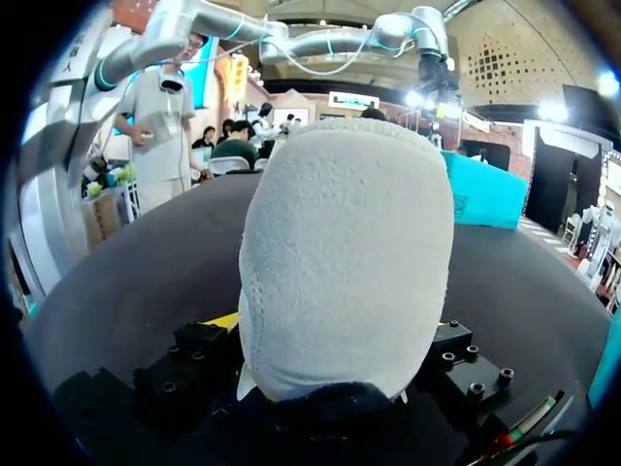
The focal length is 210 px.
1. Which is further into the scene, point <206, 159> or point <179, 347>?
point <206, 159>
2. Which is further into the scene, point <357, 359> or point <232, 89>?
point <232, 89>
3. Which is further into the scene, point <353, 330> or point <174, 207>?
point <174, 207>
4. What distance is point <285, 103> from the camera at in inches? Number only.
198.0
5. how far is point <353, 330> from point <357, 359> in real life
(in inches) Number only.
0.4
